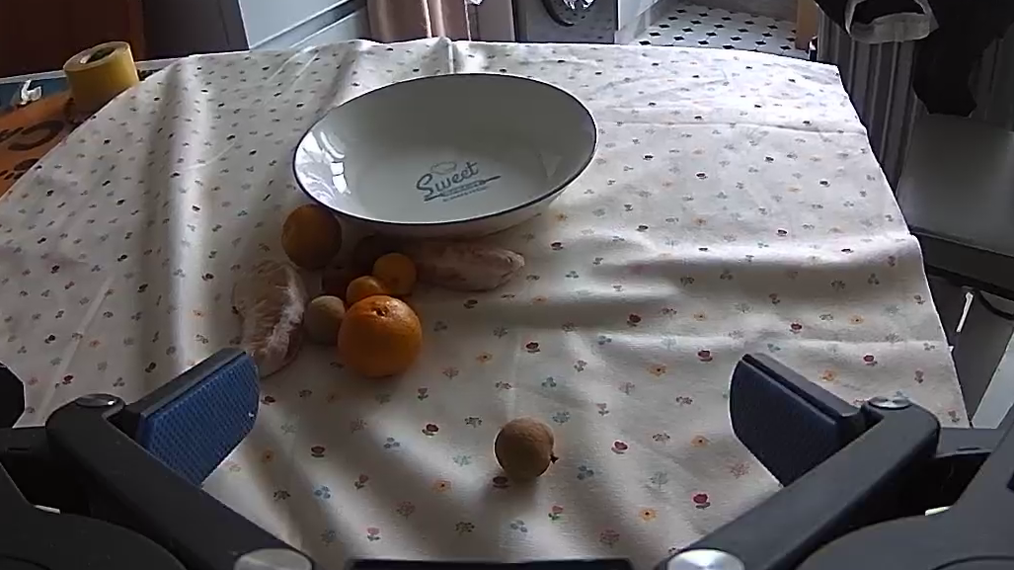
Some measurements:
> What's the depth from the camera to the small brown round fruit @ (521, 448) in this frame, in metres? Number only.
0.302
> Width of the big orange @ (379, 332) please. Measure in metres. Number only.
0.042
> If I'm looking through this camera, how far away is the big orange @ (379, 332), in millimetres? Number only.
356
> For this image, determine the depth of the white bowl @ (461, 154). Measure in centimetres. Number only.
54.4
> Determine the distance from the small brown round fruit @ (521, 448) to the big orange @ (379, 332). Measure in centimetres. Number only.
9.6
